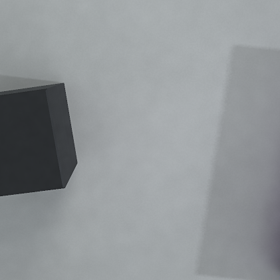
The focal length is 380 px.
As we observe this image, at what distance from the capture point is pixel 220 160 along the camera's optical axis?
207 mm

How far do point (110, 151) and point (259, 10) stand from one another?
0.334ft

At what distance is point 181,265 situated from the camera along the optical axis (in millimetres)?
219

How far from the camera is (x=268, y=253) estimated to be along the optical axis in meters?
0.219

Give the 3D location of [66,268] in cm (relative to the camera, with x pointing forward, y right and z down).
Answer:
(21.8, -4.2, 7.4)

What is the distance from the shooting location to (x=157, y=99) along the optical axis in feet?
0.655

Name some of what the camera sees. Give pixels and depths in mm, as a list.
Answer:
- block (14, 141): 158 mm

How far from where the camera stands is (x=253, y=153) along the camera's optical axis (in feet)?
0.679

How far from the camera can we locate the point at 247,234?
0.709ft

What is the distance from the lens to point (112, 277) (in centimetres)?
21.9

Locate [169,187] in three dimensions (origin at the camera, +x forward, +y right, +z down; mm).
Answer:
(209, 16, 26)

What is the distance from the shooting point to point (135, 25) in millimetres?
192

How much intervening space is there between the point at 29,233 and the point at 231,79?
0.137m
